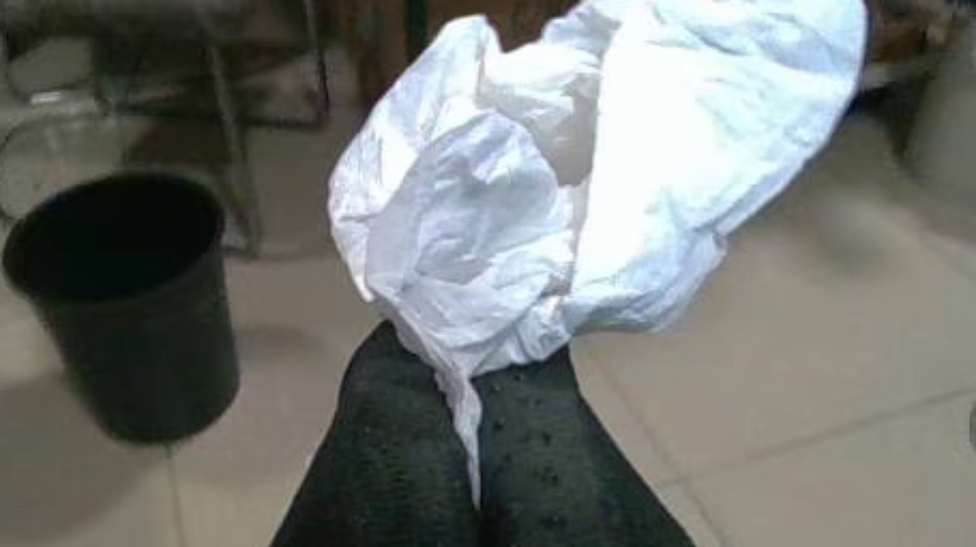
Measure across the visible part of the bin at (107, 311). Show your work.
True size ≈ 20.1 cm
Opposite edges: (40, 319), (228, 299)
Apparent size = √((228 - 40)² + (319 - 299)²) = 189 px
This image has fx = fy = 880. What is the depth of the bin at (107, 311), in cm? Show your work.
Depth = focal length × true size / apparent size = 880 × 20.1 / 189 = 93.6 cm
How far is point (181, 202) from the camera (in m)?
1.05
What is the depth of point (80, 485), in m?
1.02
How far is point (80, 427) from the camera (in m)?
1.08
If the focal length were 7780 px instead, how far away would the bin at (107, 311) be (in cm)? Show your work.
Depth = focal length × true size / apparent size = 7780 × 20.1 / 189 = 827.4 cm
